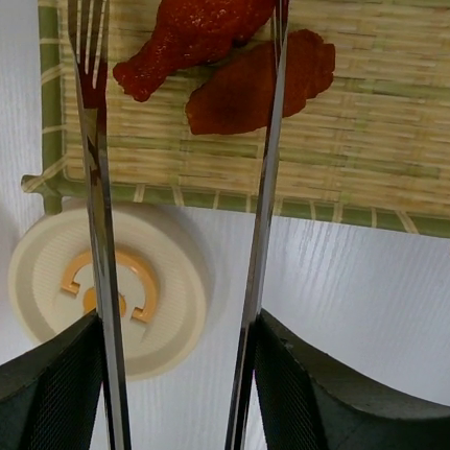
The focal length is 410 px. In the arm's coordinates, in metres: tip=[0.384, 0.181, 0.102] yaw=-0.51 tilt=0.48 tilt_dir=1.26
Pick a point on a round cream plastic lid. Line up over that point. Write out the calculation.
Round cream plastic lid: pixel (161, 266)
Spot straight below the gripper: (195, 232)
Error right in the picture ≈ -0.016 m
Error up in the picture ≈ -0.016 m
Picture right, in the arm's axes = (cos(yaw), sin(yaw)) = (cos(-0.51), sin(-0.51)) = (0.873, -0.488)
Picture up, in the arm's axes = (-sin(yaw), cos(yaw)) = (0.488, 0.873)
Move = error right · picture right + error up · picture up = -0.016 · (0.873, -0.488) + (-0.016) · (0.488, 0.873) = (-0.022, -0.006) m
Goal = tip + move = (0.384, 0.181) + (-0.022, -0.006) = (0.362, 0.175) m
Distance to move = √((-0.022)² + (-0.006)²) = 0.023 m
Already lined up (within 0.02 m)? 0.023 ≥ 0.02, so no
